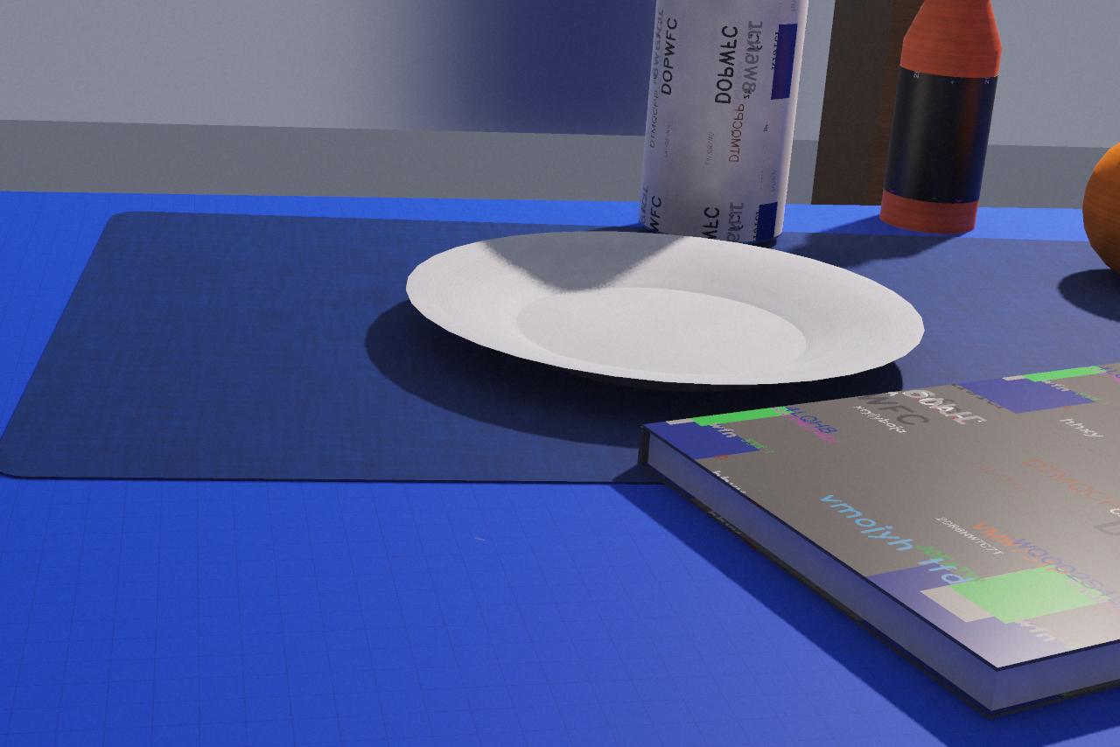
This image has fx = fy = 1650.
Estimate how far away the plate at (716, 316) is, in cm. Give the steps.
Physical span ≈ 18.2 cm
Edges: (406, 286), (920, 337)
Span in the image = √((920 - 406)² + (337 - 286)²) = 517 px
Depth = focal length · physical span / span in the image = 1650 · 18.2 / 517 = 58.1 cm
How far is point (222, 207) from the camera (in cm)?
74.8
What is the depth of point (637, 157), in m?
4.988
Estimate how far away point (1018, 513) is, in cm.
44.0
